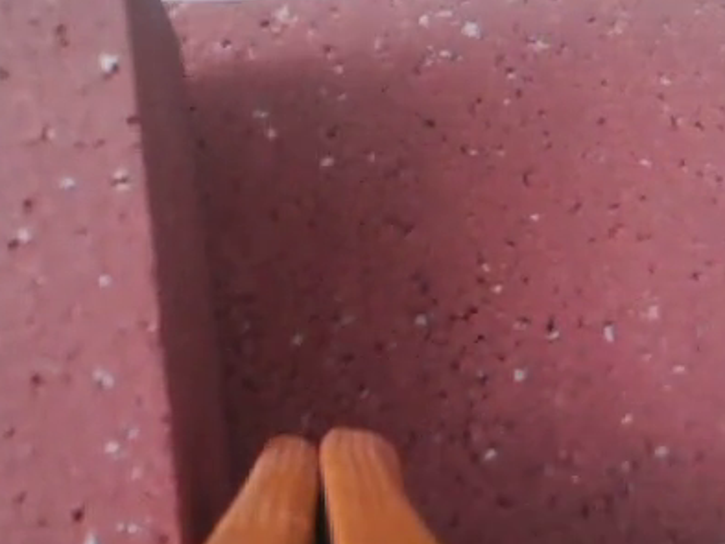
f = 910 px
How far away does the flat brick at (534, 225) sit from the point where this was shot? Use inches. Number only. 6.6
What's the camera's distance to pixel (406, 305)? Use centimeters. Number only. 16.4
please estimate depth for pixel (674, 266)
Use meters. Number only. 0.166
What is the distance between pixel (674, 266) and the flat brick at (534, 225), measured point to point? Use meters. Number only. 0.026
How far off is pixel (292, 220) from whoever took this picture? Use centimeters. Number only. 16.9
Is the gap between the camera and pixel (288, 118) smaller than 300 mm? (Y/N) Y
